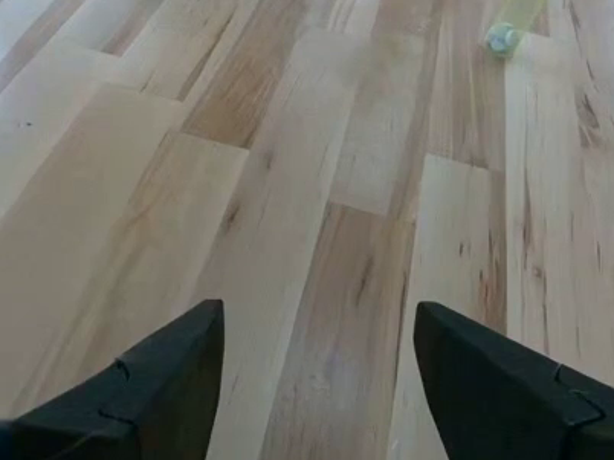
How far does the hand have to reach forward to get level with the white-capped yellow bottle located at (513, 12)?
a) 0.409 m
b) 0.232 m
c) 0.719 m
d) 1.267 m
b)
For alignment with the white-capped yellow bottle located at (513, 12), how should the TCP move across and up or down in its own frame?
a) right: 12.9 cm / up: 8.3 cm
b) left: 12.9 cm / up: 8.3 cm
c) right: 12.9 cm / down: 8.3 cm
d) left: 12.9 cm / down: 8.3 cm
a)
